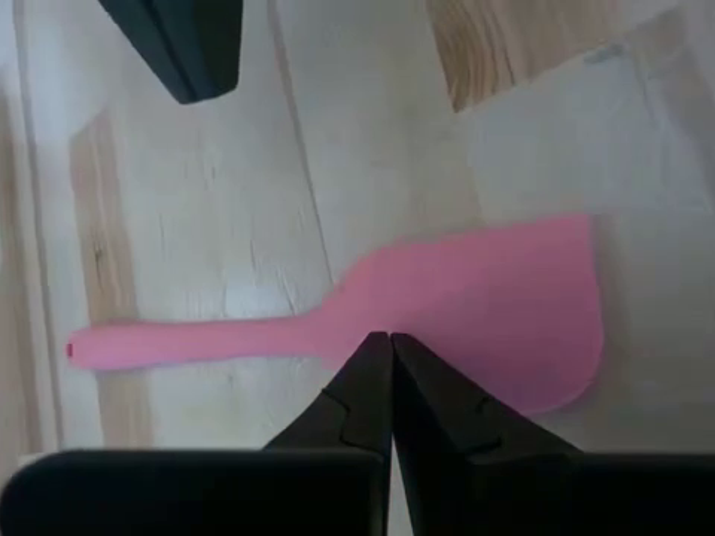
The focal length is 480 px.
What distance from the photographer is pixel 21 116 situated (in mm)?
238

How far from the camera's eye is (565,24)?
94mm

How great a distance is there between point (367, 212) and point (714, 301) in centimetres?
7.2

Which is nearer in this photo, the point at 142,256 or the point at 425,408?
the point at 425,408

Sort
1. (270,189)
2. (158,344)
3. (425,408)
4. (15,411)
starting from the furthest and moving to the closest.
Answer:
(15,411)
(158,344)
(270,189)
(425,408)

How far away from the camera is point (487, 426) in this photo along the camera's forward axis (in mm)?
62

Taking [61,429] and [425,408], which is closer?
[425,408]

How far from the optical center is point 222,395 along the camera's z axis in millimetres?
150

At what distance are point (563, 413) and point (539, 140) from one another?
0.054 m

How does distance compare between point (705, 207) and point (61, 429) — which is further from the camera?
point (61, 429)

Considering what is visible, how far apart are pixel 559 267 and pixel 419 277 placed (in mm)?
30

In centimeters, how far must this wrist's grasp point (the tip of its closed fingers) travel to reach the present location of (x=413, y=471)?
3.3

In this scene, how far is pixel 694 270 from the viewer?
0.083 meters

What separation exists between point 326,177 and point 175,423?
0.334 feet

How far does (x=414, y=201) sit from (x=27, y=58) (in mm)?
233

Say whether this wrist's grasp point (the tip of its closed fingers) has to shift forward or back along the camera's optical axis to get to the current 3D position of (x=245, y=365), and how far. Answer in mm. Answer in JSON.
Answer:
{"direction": "forward", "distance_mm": 35}

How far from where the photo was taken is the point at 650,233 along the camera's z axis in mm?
86

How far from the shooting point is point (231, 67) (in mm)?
99

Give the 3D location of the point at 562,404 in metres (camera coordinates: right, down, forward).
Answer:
(0.040, 0.026, 0.094)

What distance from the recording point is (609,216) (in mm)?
90

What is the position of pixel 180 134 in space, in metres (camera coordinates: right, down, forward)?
(-0.061, -0.046, 0.164)

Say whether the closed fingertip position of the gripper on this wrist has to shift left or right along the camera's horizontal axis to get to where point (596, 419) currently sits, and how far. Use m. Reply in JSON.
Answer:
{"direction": "right", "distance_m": 0.037}

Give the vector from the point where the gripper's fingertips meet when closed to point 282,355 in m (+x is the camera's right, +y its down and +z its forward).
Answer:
(-0.029, 0.006, 0.026)

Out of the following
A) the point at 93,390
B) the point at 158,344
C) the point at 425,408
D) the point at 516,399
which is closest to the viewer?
the point at 425,408

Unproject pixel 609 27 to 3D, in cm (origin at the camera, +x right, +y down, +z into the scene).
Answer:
(4.7, -4.5, 9.0)

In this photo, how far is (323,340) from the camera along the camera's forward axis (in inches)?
4.94
